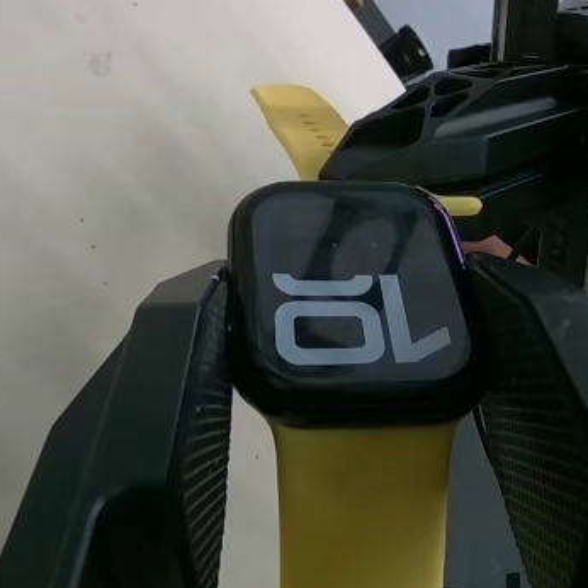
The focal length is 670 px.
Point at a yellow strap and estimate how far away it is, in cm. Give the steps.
Location: (362, 493)
Edges: (281, 521), (445, 524)
Apparent size = √((445 − 281)² + (524 − 521)²) = 164 px
Actual size ≈ 2.3 cm
Distance = focal length × actual size / apparent size = 670 × 2.3 / 164 = 9.4 cm
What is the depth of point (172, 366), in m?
0.07
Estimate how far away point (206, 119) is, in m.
0.29
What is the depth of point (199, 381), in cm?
7.1
